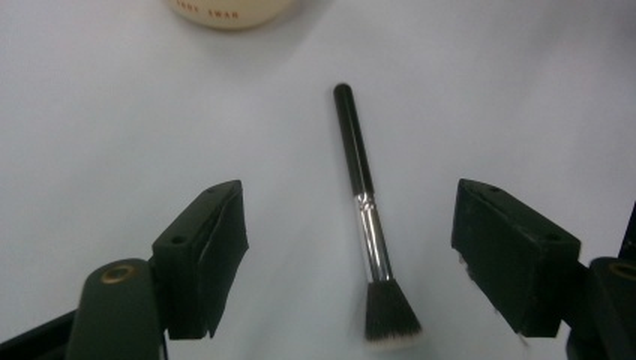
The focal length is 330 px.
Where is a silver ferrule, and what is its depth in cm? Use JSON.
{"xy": [378, 266], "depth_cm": 16.6}
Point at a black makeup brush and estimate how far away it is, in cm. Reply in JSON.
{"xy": [393, 329], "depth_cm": 15.0}
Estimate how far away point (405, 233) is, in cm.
18.4
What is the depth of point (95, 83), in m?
0.197
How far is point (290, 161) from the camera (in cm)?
19.1
